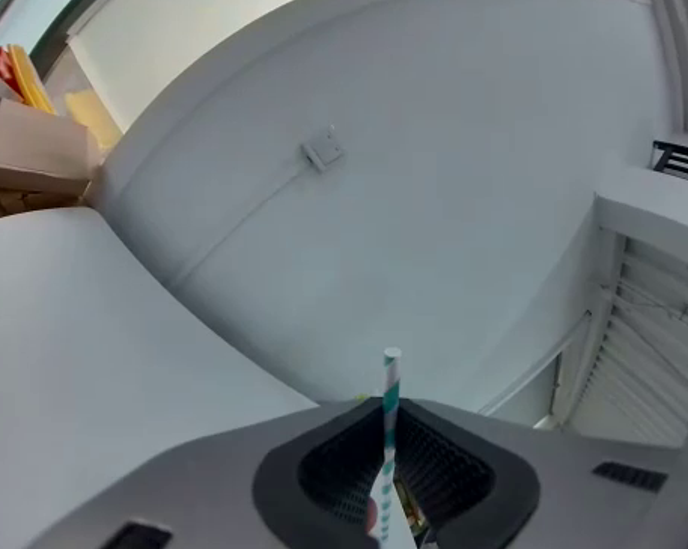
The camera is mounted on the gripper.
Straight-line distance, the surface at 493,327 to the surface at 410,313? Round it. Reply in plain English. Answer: The vector from the surface at 493,327 to the surface at 410,313 has a length of 21 inches.
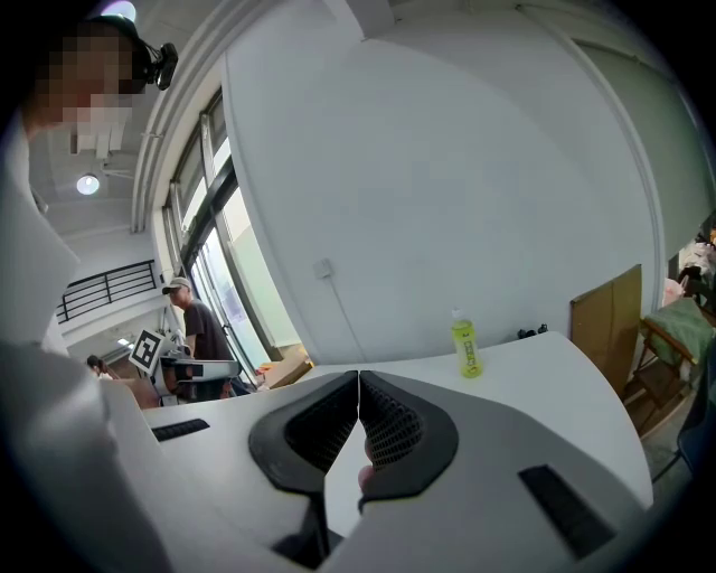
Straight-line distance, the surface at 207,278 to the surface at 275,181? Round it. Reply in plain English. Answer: The vector from the surface at 207,278 to the surface at 275,181 has a length of 85 inches.
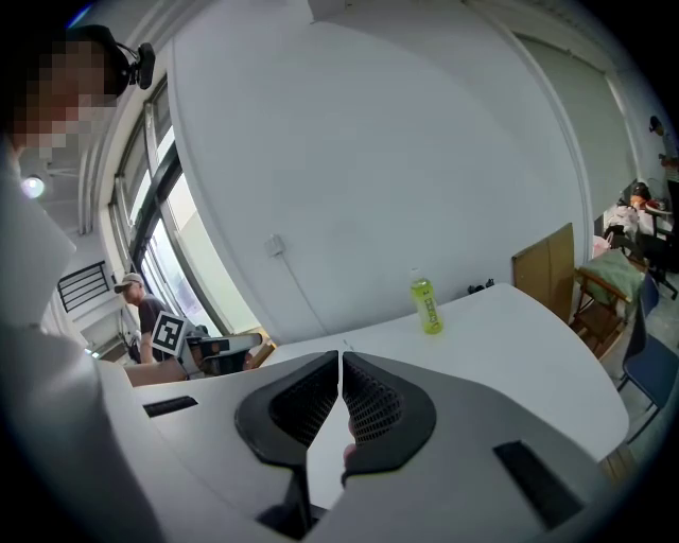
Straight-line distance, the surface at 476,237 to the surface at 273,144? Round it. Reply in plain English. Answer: The vector from the surface at 476,237 to the surface at 273,144 has a length of 40 inches.
